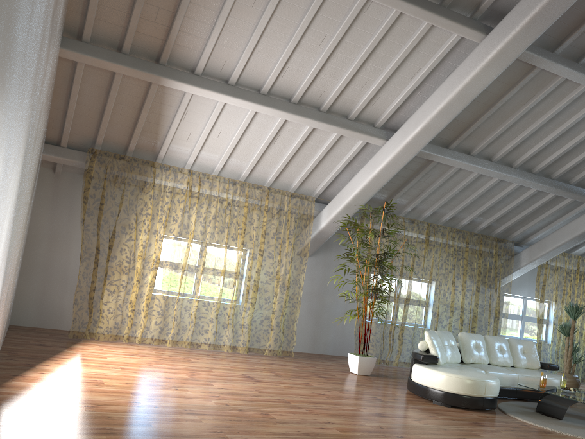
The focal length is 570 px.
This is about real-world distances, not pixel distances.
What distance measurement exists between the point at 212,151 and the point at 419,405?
4445 millimetres

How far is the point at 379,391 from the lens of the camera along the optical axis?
6.74 meters

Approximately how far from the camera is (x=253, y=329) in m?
13.8

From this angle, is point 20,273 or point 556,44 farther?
point 20,273

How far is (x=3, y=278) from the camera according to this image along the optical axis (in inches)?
145

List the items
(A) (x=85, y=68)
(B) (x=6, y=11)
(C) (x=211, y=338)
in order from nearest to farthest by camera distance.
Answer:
(B) (x=6, y=11) < (A) (x=85, y=68) < (C) (x=211, y=338)

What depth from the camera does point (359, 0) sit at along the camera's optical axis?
6060 millimetres

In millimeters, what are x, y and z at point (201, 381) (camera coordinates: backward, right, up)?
(-5800, -931, -1652)

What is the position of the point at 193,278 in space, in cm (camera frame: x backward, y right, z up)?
(-1439, -250, -150)

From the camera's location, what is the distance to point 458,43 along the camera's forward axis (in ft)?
22.1

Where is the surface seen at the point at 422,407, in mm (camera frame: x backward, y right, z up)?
(-6067, 1397, -2024)

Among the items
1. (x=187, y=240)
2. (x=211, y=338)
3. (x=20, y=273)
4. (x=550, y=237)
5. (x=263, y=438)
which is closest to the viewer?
(x=263, y=438)

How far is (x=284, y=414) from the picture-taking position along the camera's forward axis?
4.83 m

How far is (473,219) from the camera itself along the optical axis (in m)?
10.2

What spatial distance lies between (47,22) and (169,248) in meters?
12.2

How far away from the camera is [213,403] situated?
487cm

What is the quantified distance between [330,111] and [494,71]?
2.20 meters

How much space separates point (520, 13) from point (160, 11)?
12.4 feet

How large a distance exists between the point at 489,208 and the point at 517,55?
14.2 feet

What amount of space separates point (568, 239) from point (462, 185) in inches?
96.0

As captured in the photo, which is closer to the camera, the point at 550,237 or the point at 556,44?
the point at 556,44

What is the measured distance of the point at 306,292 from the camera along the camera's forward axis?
9.97 m

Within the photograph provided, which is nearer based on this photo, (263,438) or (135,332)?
(263,438)
